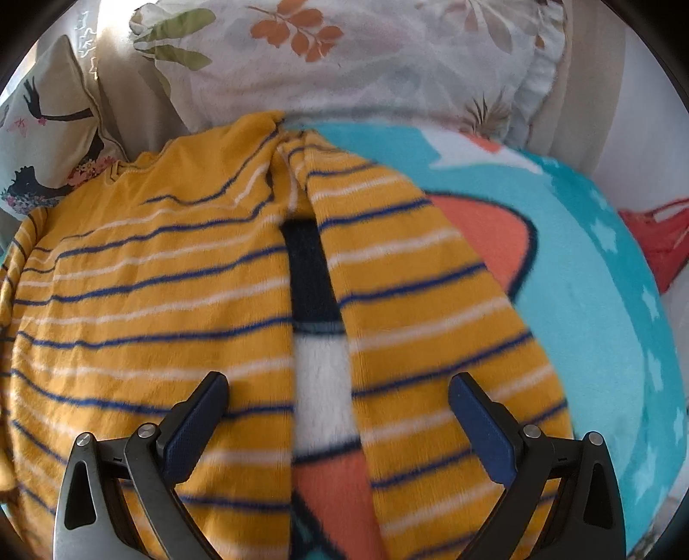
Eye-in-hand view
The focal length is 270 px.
Input: Depth difference? pixel (484, 293) vs. pixel (188, 448). Tell me briefly.
Output: Roughly 4.9 cm farther from the camera.
Input: Measure how far pixel (188, 448) and pixel (330, 366) are from each other. Answer in a sentence.
Output: My estimate is 6.8 cm.
Input: Compare the depth of pixel (424, 206) and pixel (279, 132). Which is farther? Answer in a sentence.
Output: Pixel (279, 132) is farther.
Input: What's the camera depth reading for pixel (218, 132)? Tell me briefly.
Output: Roughly 21.4 cm from the viewpoint.
Input: Which is at a greater distance from the camera, pixel (131, 278) or pixel (330, 366)? Answer in a sentence.
Output: Pixel (131, 278) is deeper.
